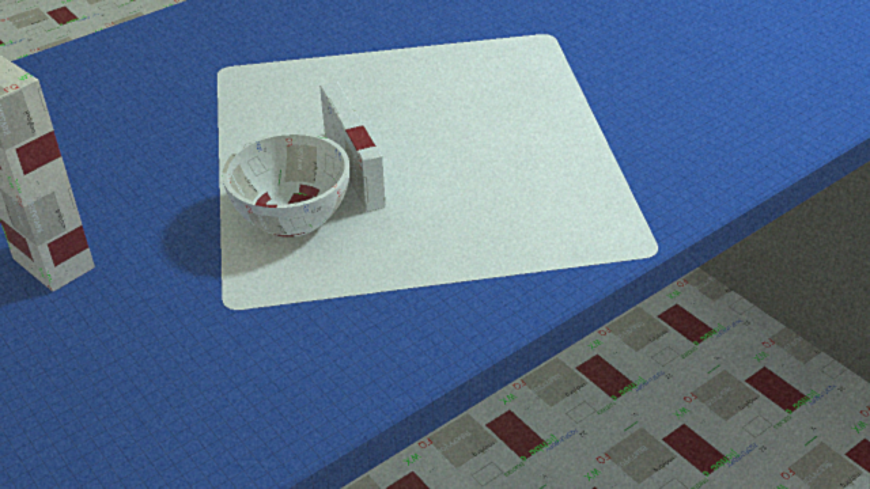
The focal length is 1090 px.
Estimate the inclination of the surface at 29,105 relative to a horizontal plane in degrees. 90 deg.
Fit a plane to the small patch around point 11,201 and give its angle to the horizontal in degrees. 90 deg.
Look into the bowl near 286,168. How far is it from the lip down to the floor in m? 0.038 m.
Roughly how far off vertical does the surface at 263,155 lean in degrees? 14 deg.
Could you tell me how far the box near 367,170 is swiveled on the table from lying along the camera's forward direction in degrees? 20 deg.
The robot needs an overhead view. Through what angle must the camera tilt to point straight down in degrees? 49 deg.
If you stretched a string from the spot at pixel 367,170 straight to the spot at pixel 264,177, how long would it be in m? 0.078 m.
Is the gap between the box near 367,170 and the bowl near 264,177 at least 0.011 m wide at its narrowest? No.
